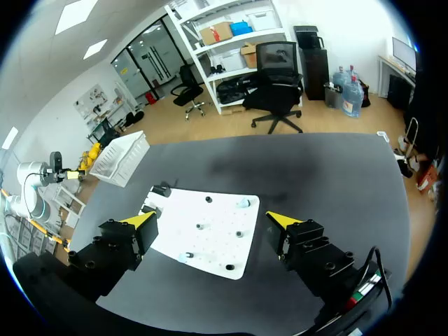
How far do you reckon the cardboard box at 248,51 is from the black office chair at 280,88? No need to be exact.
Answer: Approximately 516 millimetres.
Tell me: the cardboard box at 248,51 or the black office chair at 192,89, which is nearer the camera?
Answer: The cardboard box is nearer.
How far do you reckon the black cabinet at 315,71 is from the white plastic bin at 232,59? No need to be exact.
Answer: About 1020 millimetres, straight-line.
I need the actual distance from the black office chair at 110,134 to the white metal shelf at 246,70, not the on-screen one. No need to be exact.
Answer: My estimate is 2643 millimetres.
